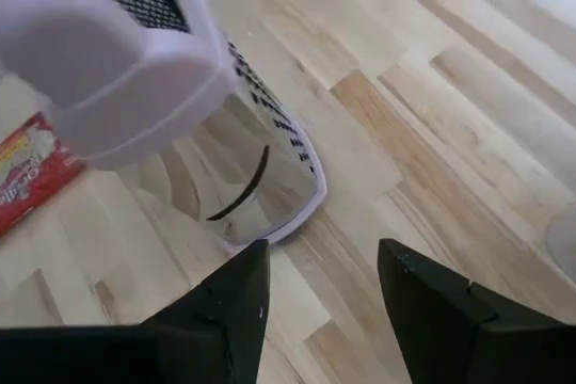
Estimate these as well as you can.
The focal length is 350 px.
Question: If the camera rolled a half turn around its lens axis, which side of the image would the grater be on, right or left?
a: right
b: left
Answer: a

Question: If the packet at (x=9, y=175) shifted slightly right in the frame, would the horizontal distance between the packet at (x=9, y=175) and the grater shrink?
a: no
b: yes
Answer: b

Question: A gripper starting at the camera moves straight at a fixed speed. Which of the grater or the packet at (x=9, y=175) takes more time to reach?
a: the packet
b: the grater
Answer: a

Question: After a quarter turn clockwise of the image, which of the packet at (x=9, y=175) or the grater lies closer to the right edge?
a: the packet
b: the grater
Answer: b

